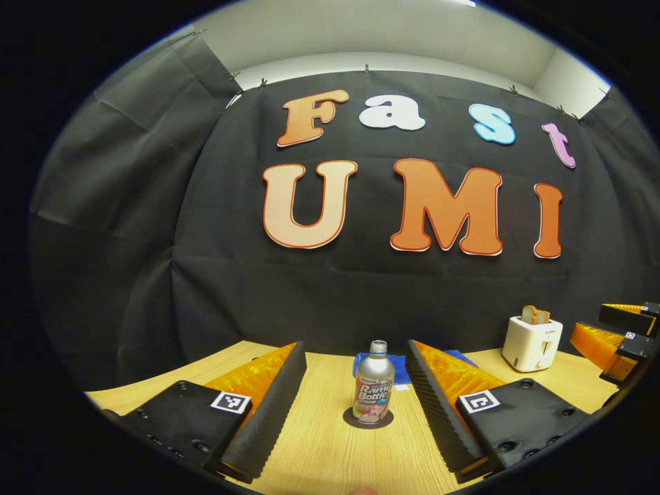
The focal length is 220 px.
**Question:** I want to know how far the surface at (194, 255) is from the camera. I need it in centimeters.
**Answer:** 75.3 cm

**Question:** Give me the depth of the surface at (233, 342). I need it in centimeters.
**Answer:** 72.2 cm

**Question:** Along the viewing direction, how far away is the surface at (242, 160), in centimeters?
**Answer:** 78.2 cm

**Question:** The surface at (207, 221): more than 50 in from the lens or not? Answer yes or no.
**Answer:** no

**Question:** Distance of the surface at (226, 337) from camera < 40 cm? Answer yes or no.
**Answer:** no

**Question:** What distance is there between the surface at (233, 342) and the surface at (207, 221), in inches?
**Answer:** 21.2 in

